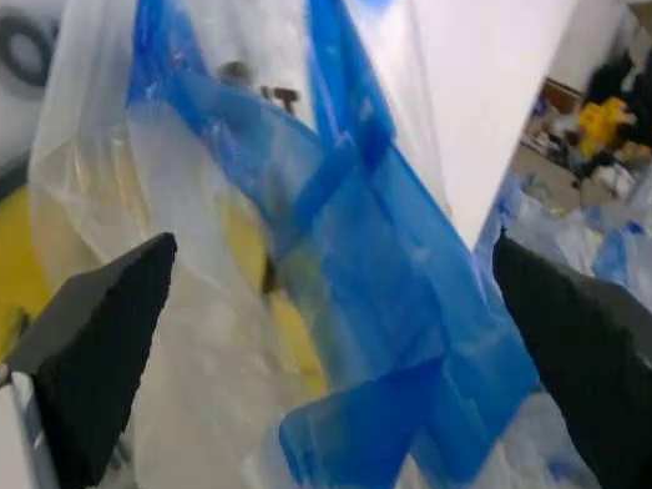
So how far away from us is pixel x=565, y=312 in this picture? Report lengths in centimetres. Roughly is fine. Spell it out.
ten centimetres

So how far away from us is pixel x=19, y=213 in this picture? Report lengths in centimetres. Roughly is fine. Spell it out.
fifteen centimetres

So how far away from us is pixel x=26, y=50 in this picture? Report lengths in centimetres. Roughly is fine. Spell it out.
fourteen centimetres

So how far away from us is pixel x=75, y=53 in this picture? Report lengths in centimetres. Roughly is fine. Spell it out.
fifteen centimetres

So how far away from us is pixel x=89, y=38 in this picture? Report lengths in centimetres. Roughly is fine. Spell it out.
fifteen centimetres

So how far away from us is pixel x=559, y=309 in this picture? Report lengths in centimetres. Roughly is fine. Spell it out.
ten centimetres

